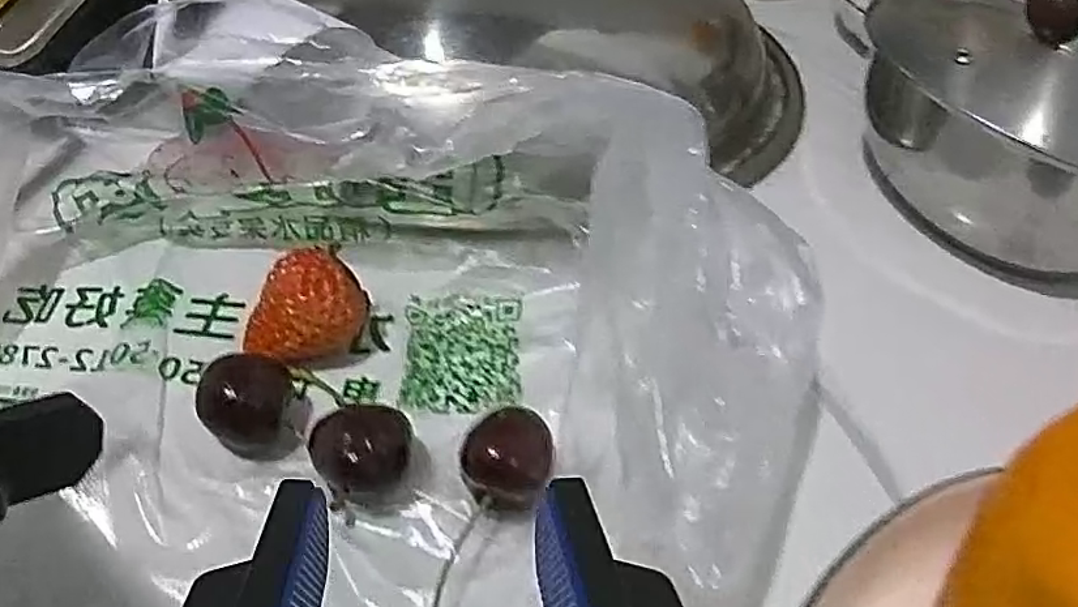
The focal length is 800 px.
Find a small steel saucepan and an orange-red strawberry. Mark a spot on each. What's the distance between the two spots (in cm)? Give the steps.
Small steel saucepan: at (1010, 133), depth ≈ 23.5 cm
Orange-red strawberry: at (313, 304), depth ≈ 24.0 cm
Offset across the image ≈ 25.6 cm
Depth offset = 24.0 − 23.5 = 0.5 cm
Distance = √(offset across the image² + depth offset²) = √(25.6² + 0.5²) = 25.6 cm
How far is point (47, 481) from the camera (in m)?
0.13
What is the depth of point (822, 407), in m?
0.23
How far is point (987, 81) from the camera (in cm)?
25.1
